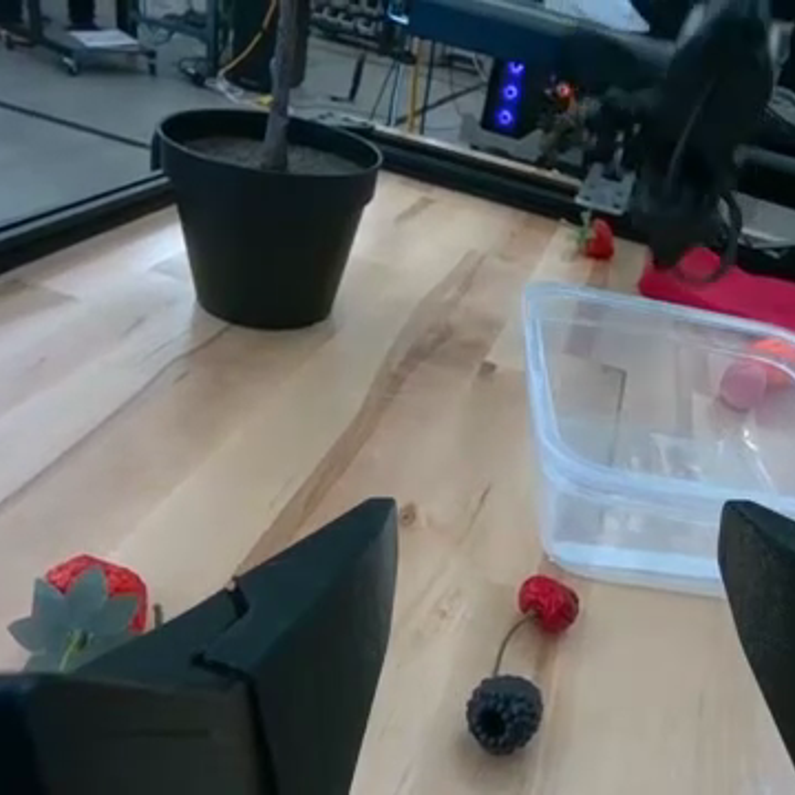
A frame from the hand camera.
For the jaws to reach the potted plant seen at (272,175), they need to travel 12.2 cm left, 4.2 cm up and 27.4 cm forward.
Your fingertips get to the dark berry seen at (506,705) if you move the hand 0.7 cm left, 11.2 cm down and 8.5 cm forward.
